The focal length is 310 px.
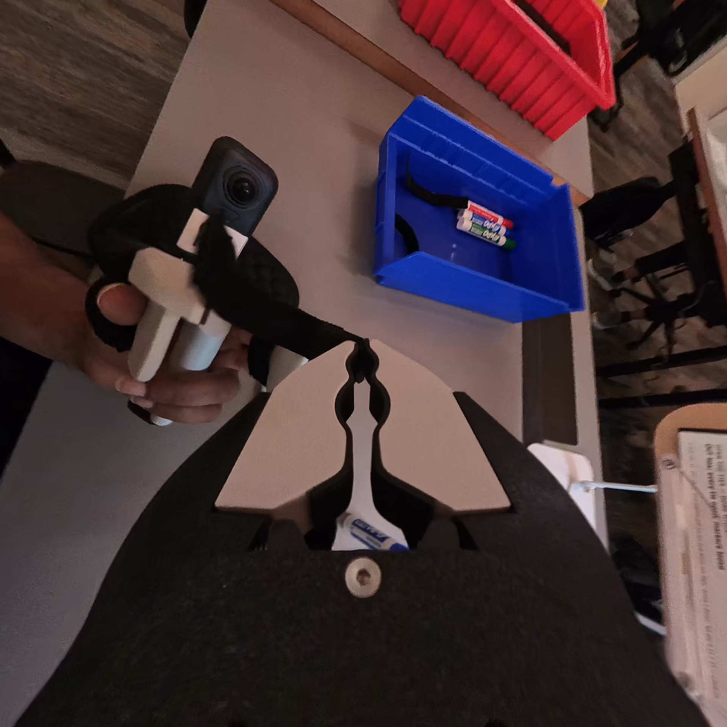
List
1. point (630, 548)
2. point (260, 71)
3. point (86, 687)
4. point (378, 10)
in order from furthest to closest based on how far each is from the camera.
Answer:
point (630, 548) > point (378, 10) > point (260, 71) > point (86, 687)

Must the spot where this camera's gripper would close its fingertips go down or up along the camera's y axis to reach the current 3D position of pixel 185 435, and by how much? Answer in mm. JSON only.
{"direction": "down", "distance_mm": 75}

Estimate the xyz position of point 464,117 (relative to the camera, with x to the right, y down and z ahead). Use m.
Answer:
(0.178, -0.435, 0.539)

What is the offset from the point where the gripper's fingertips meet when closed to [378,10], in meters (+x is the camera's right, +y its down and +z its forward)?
(0.024, -0.543, 0.332)

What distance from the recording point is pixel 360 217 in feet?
1.368

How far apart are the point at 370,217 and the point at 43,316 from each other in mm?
359

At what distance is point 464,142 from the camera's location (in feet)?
1.352

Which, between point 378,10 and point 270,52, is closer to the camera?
point 270,52

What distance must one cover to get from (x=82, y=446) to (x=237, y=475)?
0.888ft

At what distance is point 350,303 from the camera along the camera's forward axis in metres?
0.384

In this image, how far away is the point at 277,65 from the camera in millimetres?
408

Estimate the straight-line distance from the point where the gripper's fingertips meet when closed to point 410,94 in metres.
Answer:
0.585

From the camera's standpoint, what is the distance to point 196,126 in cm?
34.4

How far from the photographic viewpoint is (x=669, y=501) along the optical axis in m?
0.319

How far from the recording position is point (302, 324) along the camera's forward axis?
0.469 ft

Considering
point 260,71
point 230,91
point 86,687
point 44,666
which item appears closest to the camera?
point 86,687

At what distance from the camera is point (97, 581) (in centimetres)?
23.6

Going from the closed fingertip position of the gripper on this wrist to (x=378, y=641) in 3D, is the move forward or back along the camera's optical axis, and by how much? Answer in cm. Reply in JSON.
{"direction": "back", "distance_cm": 10.1}

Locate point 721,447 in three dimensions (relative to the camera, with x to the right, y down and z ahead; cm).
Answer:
(36.2, 8.5, 30.8)

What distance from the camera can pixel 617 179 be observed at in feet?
8.603

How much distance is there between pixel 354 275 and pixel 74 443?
322mm

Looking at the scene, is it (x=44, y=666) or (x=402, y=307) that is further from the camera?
(x=402, y=307)

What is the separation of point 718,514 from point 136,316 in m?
0.513

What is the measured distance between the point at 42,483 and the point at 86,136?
126.4 cm

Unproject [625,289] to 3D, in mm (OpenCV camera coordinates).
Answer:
(1811, -514, 2107)

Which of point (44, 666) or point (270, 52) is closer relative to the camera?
point (44, 666)

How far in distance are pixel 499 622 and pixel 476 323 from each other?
1.536 ft
